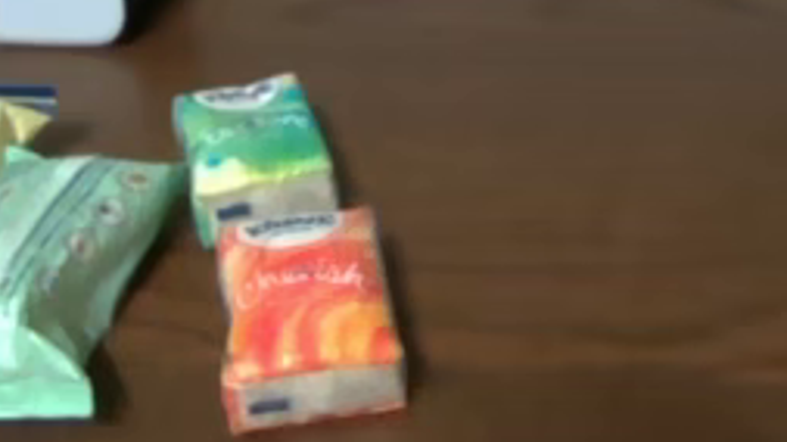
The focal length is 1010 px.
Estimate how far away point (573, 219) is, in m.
0.384
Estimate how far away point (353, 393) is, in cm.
29.4
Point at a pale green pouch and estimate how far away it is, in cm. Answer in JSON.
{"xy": [1, 334], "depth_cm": 29.1}
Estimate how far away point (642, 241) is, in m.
0.372
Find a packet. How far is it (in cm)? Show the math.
Location: (312, 368)
Edges: (232, 329), (386, 307)
Size in the image = sqrt((386 - 232)^2 + (329 - 307)^2) = 156 px
Actual size ≈ 4.5 cm
Distance from the camera = focal length * actual size / size in the image = 1010 * 4.5 / 156 = 29.1 cm
